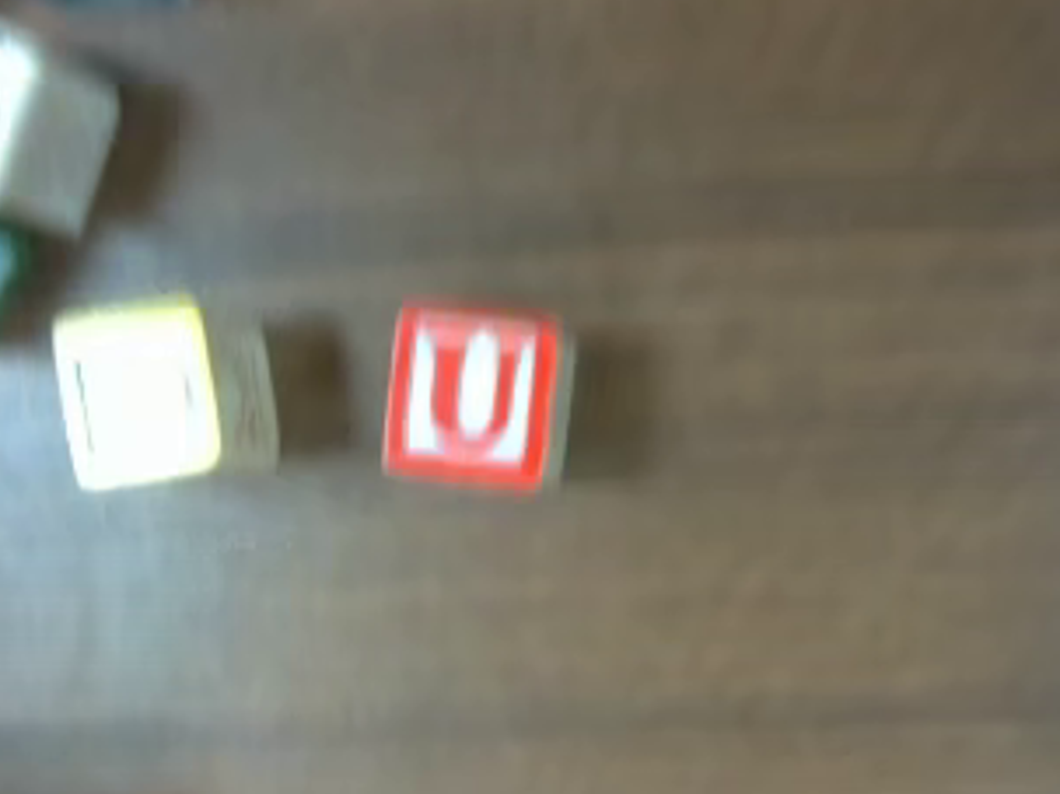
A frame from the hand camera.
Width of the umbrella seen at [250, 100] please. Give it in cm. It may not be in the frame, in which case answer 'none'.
none
What depth would a depth sensor at the camera report for the yellowish cube seen at [162, 397] in cm? It may not be in the frame, in which case answer 'none'.
21.2 cm
